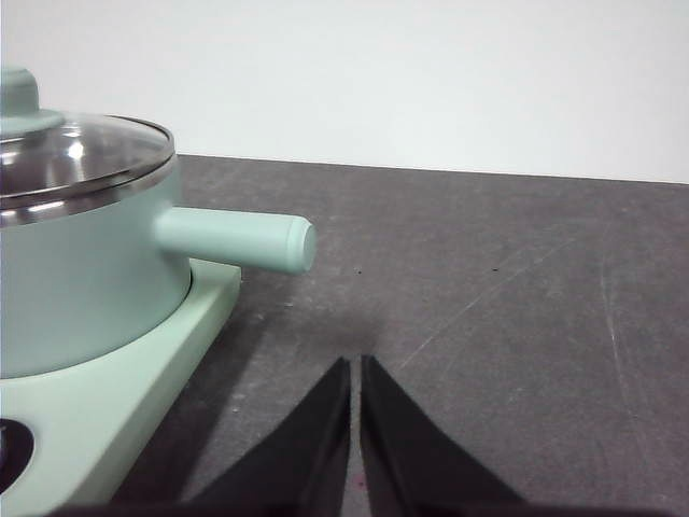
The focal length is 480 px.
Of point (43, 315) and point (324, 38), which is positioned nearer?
point (43, 315)

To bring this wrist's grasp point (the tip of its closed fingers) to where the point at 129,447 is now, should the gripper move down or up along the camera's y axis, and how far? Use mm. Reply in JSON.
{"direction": "down", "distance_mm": 57}

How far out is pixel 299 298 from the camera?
0.409 m

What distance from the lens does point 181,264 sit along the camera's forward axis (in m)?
0.291

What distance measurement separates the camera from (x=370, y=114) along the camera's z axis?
0.693 meters

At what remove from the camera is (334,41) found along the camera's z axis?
655 millimetres

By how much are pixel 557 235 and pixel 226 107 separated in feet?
1.606

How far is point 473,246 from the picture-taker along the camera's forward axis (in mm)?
502

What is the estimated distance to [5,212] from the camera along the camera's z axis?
0.205 meters

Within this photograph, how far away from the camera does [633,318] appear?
1.295ft

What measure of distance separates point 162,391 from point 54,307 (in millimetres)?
65

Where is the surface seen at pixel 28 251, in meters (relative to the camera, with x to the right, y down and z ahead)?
(-0.144, -0.002, 0.216)

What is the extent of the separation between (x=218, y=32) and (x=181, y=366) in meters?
0.553

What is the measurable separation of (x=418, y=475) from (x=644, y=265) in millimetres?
486

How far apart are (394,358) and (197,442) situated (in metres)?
0.140

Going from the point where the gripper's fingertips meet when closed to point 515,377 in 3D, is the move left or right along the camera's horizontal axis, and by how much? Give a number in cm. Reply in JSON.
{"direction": "right", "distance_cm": 10.9}

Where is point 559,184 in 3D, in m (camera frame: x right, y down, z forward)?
(0.285, -0.100, 0.673)

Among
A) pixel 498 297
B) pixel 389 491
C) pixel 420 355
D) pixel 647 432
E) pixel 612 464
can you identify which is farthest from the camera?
pixel 498 297

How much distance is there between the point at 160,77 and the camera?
0.709 meters

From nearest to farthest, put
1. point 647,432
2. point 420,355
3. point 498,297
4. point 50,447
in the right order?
point 50,447 < point 647,432 < point 420,355 < point 498,297

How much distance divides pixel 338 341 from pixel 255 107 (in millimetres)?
468

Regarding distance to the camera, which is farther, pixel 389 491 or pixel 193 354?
pixel 193 354

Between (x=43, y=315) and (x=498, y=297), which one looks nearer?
(x=43, y=315)

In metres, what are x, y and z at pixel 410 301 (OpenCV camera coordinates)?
(0.049, 0.037, 0.410)

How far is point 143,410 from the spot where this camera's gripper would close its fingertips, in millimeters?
155

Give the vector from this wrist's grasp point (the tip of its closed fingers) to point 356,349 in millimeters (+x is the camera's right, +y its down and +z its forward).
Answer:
(2, 38, 230)

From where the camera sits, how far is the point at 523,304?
1.344ft
